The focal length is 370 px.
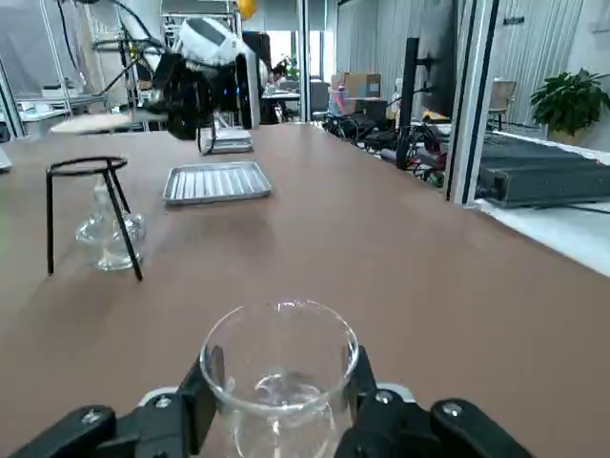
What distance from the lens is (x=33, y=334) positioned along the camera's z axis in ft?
1.089

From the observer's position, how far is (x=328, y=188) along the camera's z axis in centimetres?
74.3

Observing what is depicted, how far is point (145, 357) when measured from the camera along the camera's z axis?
0.998ft

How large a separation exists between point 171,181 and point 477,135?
0.587m

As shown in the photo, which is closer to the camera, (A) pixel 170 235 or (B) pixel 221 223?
(A) pixel 170 235

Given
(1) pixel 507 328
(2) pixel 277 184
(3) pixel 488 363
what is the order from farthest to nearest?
(2) pixel 277 184 → (1) pixel 507 328 → (3) pixel 488 363

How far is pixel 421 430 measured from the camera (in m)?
0.098

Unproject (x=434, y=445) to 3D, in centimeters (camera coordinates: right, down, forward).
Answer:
(3.3, 5.5, 9.5)

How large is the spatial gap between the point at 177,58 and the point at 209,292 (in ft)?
1.013

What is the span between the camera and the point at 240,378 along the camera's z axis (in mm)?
169

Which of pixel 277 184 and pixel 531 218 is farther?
pixel 277 184

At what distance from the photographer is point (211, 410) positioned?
0.129 m

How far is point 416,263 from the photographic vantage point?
0.446m

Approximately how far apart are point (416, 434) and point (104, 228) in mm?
423

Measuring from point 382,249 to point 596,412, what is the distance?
0.271 meters

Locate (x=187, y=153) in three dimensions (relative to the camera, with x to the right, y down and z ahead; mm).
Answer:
(-356, -232, 1103)

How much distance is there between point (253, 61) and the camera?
484 millimetres
